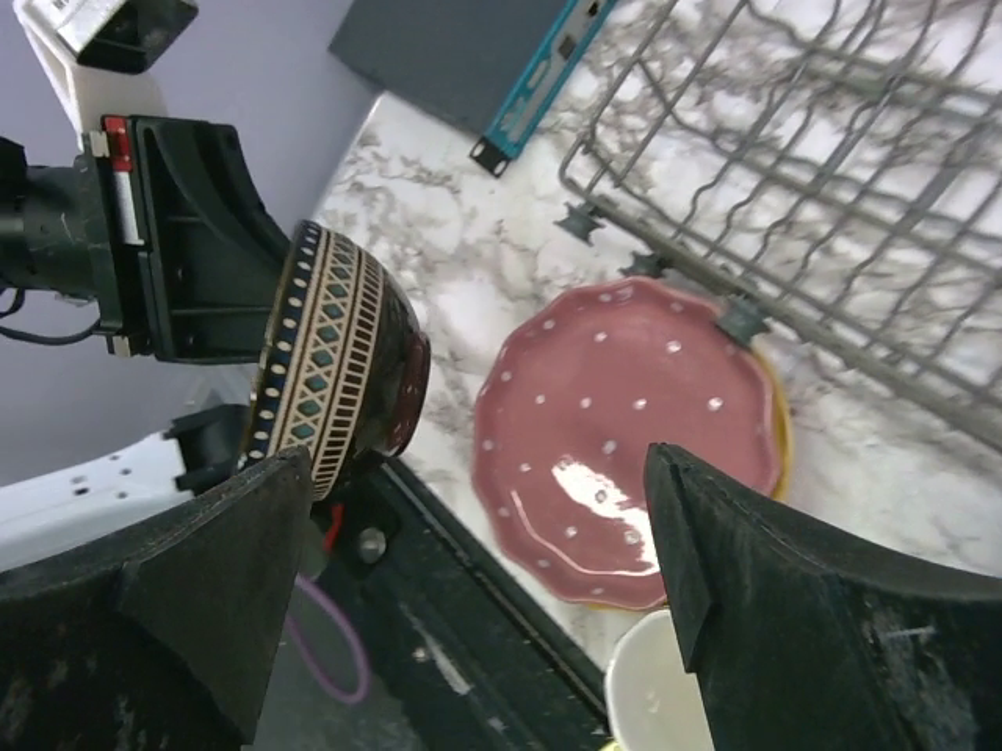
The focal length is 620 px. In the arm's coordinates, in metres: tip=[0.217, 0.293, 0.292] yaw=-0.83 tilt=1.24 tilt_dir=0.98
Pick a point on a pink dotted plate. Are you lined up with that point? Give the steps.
Pink dotted plate: pixel (623, 366)
Where the gripper would land if lowered vertically: (760, 519)
Gap right in the picture: about -0.057 m
Gap up in the picture: about 0.094 m
Picture right, in the arm's axes = (cos(yaw), sin(yaw)) = (cos(-0.83), sin(-0.83)) = (0.675, -0.738)
Picture up, in the arm's axes = (-sin(yaw), cos(yaw)) = (0.738, 0.675)
Move = gap right * picture right + gap up * picture up = -0.057 * (0.675, -0.738) + 0.094 * (0.738, 0.675) = (0.031, 0.106) m
New position = tip + move = (0.217, 0.293) + (0.031, 0.106) = (0.248, 0.399) m
Distance to move = sqrt(0.031^2 + 0.106^2) = 0.110 m
Lined up (within 0.02 m)? 0.110 >= 0.02, so no
